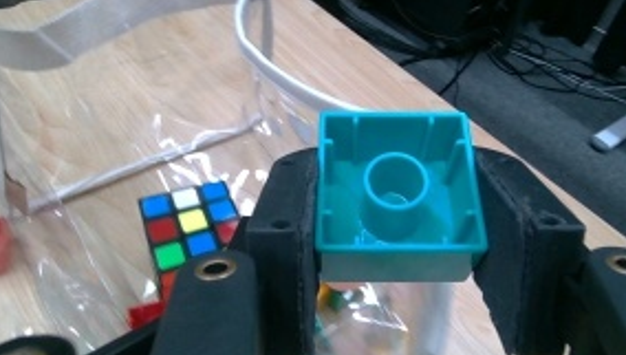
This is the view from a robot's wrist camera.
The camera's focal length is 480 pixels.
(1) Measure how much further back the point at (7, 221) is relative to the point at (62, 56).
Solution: ~0.11 m
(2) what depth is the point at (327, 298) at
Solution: ~0.32 m
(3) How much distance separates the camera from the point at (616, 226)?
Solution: ~1.30 m
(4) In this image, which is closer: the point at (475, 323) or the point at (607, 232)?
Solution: the point at (475, 323)
